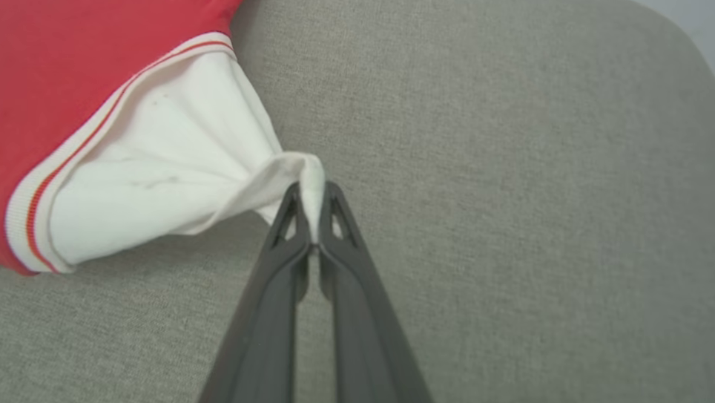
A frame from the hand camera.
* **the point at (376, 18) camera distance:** 25.7 centimeters
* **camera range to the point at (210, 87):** 15.4 centimeters
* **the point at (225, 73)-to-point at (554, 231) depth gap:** 5.3 centimeters
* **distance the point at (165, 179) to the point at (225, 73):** 5.9 centimeters
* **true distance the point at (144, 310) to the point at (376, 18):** 23.6 centimeters
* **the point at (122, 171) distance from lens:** 13.2 centimeters
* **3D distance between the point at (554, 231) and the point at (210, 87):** 19.2 centimeters
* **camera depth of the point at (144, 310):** 15.6 centimeters
